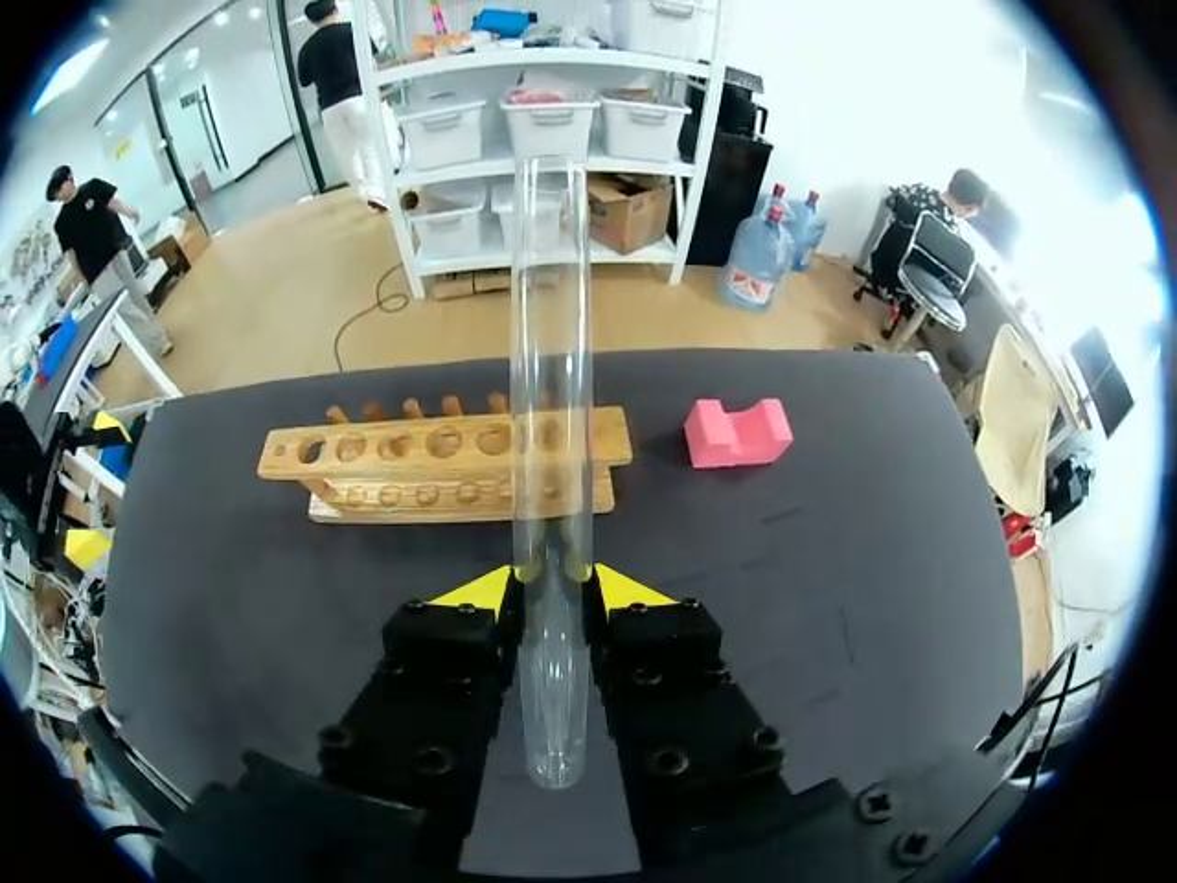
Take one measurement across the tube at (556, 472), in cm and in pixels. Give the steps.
Real size ≈ 2.0 cm
Endpoints: (514, 472), (591, 472)
Apparent size = 591 − 514 = 77 px
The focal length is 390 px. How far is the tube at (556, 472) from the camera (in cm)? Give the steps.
Distance from the camera = focal length × real size ÷ apparent size = 390 × 2.0 ÷ 77 = 10.1 cm
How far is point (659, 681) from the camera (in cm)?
6.2
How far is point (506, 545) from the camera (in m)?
0.267
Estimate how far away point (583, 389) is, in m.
0.103
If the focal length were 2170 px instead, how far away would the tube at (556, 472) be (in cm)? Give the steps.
Distance from the camera = focal length × real size ÷ apparent size = 2170 × 2.0 ÷ 77 = 56.4 cm
